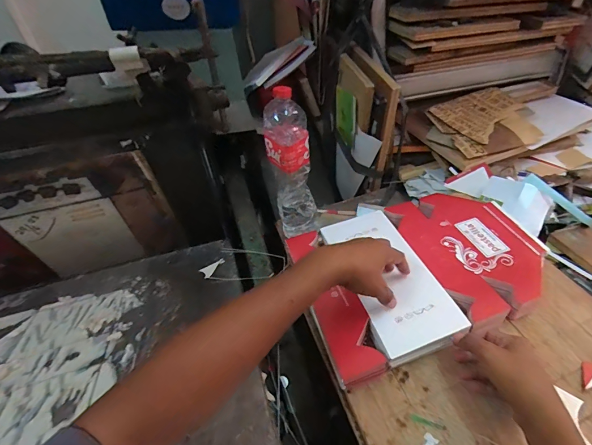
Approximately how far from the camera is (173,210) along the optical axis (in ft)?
2.694

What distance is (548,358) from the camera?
17.16 inches

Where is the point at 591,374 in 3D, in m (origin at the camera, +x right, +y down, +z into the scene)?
(0.383, 0.196, 0.410)

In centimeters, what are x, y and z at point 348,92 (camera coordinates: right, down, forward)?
(12.3, -29.8, 79.1)

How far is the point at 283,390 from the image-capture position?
0.555 meters

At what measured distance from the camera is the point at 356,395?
1.465ft

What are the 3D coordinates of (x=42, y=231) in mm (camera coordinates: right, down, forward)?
(-513, 18, 780)

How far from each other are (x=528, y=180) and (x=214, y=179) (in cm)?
64.5

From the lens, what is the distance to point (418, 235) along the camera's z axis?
0.580m

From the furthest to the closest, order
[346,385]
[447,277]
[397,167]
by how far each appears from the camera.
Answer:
1. [397,167]
2. [447,277]
3. [346,385]

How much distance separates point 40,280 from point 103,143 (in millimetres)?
431

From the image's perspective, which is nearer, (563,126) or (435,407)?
(435,407)

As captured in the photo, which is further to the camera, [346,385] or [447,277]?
[447,277]

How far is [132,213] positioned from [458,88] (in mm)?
874

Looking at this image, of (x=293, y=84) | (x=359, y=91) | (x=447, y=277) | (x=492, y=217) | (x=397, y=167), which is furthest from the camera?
(x=293, y=84)

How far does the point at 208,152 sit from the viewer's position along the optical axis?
0.737 metres

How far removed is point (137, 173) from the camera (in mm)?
722

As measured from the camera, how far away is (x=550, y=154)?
0.796 metres

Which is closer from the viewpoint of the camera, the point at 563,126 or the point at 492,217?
the point at 492,217

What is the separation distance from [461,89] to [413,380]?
796mm

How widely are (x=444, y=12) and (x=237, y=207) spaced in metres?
0.606

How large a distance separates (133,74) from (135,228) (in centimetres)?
38.6

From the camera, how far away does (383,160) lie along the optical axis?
798mm
